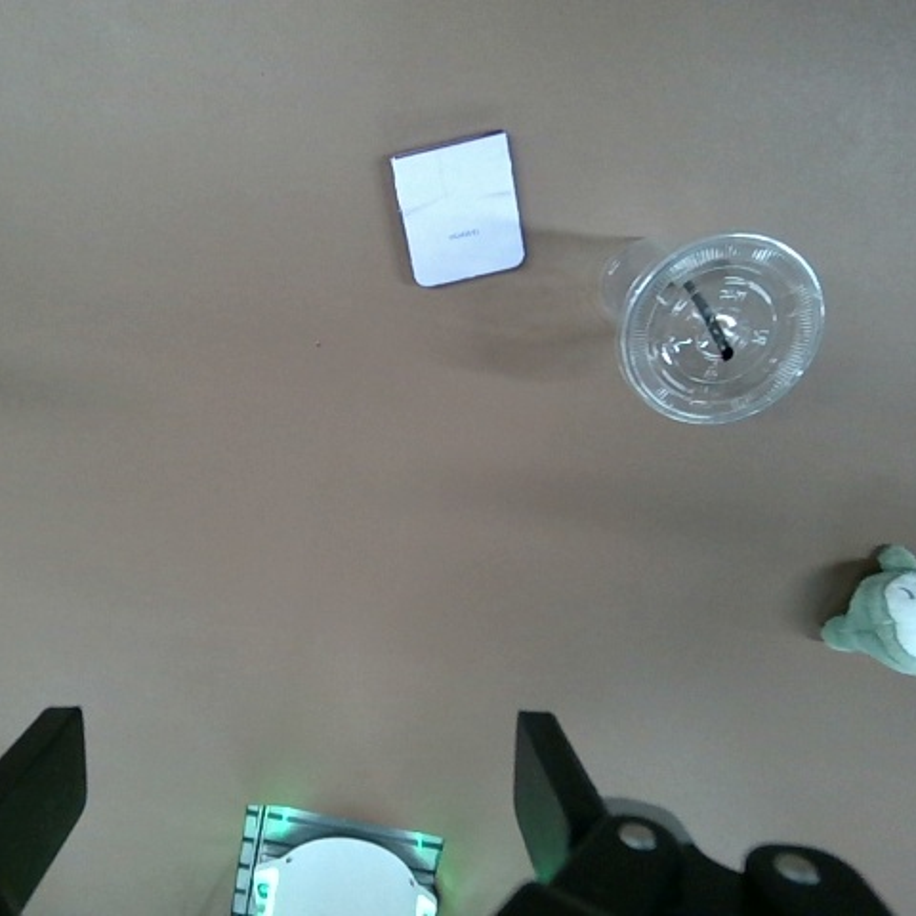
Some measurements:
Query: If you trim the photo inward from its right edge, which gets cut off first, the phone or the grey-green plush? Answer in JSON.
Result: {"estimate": "the grey-green plush"}
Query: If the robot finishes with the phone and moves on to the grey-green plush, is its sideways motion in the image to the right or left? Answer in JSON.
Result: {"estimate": "right"}
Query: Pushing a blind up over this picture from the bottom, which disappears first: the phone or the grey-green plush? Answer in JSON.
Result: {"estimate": "the grey-green plush"}
